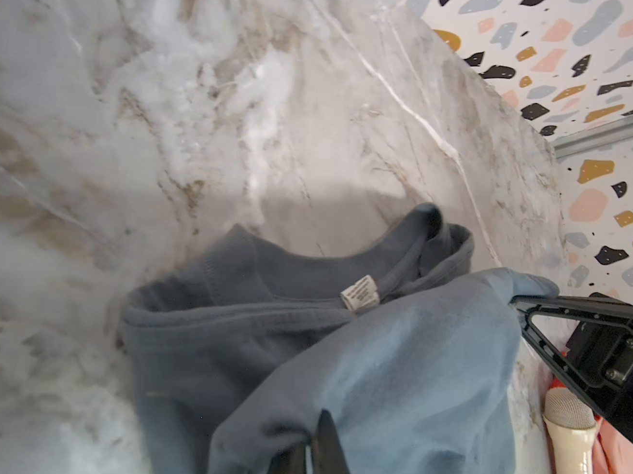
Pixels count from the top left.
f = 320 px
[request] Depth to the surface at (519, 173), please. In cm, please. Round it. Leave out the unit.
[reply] 45
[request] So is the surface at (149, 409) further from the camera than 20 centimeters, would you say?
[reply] No
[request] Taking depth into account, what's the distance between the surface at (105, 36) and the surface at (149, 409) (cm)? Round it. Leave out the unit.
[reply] 13
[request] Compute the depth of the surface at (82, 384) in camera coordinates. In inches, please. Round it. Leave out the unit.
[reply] 4
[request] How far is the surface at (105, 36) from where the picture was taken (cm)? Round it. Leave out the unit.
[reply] 12
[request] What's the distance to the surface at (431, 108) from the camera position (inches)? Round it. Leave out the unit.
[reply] 12
